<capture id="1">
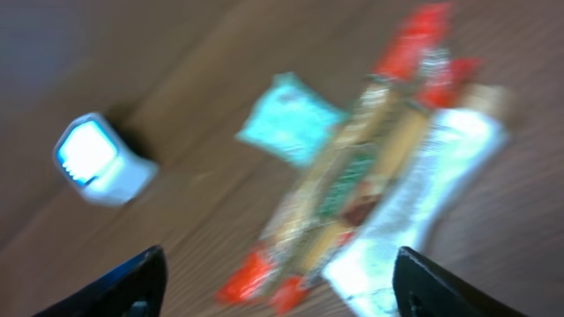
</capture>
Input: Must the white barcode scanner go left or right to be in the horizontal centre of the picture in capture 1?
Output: right
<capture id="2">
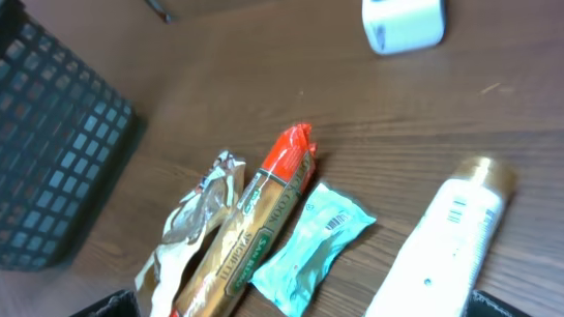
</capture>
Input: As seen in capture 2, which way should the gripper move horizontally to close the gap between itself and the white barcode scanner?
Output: right
